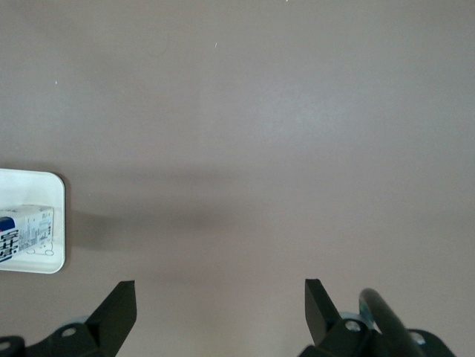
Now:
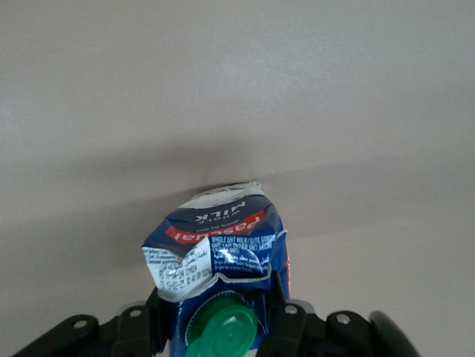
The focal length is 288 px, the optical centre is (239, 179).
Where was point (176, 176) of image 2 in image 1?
[244, 179]
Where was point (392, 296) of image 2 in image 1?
[353, 275]
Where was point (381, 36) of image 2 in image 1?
[365, 128]
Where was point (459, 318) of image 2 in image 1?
[392, 299]
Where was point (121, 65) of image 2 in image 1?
[230, 118]
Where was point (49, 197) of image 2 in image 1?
[174, 177]
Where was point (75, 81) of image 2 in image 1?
[205, 121]
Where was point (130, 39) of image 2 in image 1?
[238, 106]
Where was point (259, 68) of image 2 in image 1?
[300, 132]
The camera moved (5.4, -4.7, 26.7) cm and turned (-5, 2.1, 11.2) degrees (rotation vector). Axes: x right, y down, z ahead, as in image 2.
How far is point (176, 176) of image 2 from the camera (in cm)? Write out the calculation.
Same point in image 1: (244, 179)
Lens distortion: small
Corrected for the turn = (244, 179) rotated by (5, -2.1, -11.2) degrees = (231, 154)
Disparity in x = 231 - 176 = 55 px
Pixels from centre = 231 - 239 = -8 px
Depth = (focal length * move right - pixels from centre * move ahead) / disparity = (288 * 5.4 - (-8) * 26.7) / 55 = (1555.2 - (-213.6)) / 55 = 1768.8 / 55 = 32.2 cm
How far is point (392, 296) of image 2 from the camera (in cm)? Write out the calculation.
Same point in image 1: (353, 275)
Lens distortion: small
Corrected for the turn = (353, 275) rotated by (5, -2.1, -11.2) degrees = (352, 225)
Disparity in y = 225 - 296 = -71 px
Pixels from centre = 225 - 179 = 46 px
Depth = (focal length * move down - pixels from centre * move ahead) / disparity = (288 * (-4.7) - 46 * 26.7) / (-71) = (-1353.6 - 1228.2) / (-71) = -2581.8 / (-71) = 36.4 cm
